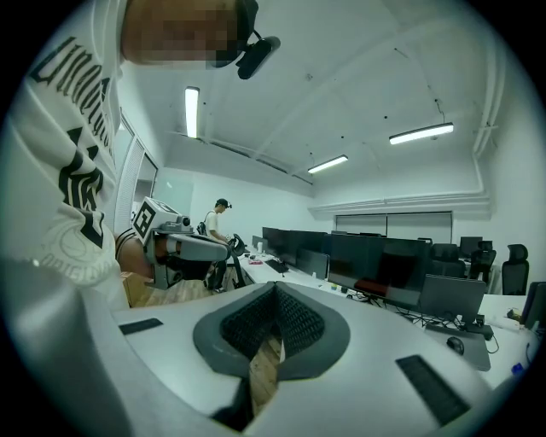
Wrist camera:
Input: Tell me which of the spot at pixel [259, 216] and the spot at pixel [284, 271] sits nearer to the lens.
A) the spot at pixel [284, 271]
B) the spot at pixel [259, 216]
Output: A
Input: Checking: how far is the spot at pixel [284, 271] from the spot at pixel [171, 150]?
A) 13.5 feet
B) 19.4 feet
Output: A
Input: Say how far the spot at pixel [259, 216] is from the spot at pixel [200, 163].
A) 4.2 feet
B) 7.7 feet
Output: B
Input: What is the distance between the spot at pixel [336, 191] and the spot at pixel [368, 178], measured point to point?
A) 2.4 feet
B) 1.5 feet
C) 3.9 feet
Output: C
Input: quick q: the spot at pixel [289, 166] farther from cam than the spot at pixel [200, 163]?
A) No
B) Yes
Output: B
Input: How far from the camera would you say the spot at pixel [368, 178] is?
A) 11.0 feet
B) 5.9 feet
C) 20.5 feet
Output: A
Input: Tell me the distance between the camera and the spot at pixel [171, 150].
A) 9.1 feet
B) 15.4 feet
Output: A
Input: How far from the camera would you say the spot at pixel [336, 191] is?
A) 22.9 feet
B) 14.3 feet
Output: B
